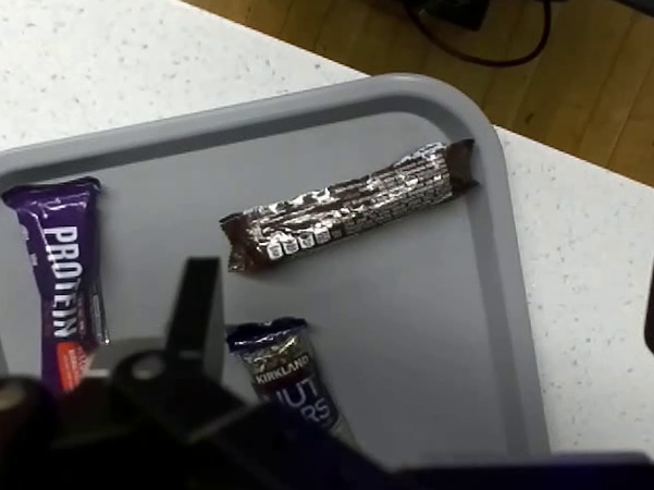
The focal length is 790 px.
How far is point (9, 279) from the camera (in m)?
0.432
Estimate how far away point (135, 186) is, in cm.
42.8
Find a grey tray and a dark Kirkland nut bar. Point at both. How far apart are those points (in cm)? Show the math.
Grey tray: pixel (407, 295), depth ≈ 44.2 cm
Dark Kirkland nut bar: pixel (276, 230), depth ≈ 40.9 cm
Difference in the image plane ≈ 8.2 cm
Depth difference = 44.2 - 40.9 = 3.3 cm
Straight-line distance = sqrt(difference in the image plane^2 + depth difference^2) = sqrt(8.2^2 + 3.3^2) = 8.8 cm
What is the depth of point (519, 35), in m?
1.286
